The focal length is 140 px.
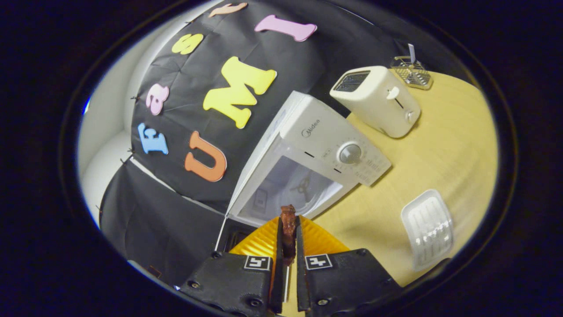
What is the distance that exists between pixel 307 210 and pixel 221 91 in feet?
2.416

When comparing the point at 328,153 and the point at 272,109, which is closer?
the point at 328,153

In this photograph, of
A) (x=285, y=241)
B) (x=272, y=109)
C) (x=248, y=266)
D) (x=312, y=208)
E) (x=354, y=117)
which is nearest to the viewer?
(x=248, y=266)

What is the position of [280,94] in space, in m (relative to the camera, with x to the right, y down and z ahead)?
(-0.015, -0.365, 0.604)

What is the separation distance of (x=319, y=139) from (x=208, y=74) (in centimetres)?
75.4

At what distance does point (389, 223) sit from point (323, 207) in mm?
200

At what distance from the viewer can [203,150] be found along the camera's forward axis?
0.774 metres

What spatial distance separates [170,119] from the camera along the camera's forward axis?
66.4 cm

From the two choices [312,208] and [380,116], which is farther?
[312,208]

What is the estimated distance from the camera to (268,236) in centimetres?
9.6

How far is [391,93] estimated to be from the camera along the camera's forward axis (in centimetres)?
19.1

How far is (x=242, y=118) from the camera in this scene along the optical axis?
678mm

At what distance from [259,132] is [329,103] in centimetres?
39.5

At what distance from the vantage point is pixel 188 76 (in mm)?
527

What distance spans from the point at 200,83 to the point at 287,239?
862 millimetres

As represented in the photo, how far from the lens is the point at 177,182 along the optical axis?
0.889 metres

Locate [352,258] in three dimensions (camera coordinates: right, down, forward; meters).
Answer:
(0.038, 0.060, 0.053)

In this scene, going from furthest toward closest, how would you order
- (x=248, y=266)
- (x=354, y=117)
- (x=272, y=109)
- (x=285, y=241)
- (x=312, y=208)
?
1. (x=272, y=109)
2. (x=354, y=117)
3. (x=312, y=208)
4. (x=285, y=241)
5. (x=248, y=266)

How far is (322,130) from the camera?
20.2 centimetres

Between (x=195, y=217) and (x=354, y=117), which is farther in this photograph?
(x=195, y=217)

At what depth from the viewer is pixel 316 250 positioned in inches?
2.87

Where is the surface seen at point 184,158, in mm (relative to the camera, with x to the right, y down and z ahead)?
(-679, -30, 802)

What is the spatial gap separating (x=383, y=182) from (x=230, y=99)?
0.748 m
